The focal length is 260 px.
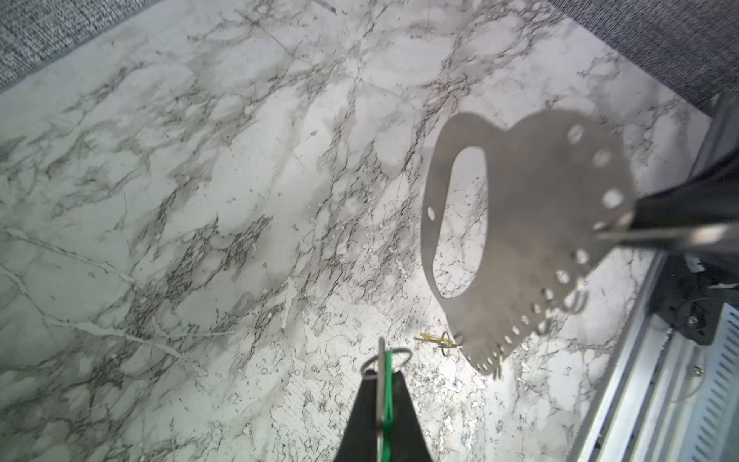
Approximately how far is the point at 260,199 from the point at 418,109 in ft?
0.75

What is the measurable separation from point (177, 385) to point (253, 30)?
408 millimetres

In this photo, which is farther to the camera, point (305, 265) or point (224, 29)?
point (224, 29)

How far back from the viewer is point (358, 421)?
6.9 cm

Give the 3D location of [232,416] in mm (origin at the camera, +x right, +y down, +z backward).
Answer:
(-135, 153, -236)

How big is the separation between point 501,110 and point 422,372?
33.8 cm

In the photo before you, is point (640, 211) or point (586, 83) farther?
point (586, 83)

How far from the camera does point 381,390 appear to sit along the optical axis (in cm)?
7.9

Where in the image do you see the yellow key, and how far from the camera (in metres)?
[433, 339], 0.273 metres

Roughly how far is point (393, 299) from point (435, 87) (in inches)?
11.00

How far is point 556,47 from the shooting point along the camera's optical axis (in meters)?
0.41

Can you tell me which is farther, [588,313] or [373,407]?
[588,313]

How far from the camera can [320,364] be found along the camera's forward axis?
0.835 ft

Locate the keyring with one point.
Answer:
(576,301)

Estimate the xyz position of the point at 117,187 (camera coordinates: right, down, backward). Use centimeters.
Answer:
(-28.3, -5.0, -27.8)

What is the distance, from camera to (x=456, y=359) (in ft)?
0.89

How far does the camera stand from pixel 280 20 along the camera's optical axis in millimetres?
363

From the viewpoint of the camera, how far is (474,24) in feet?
1.32

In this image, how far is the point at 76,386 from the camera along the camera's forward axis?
0.23 m
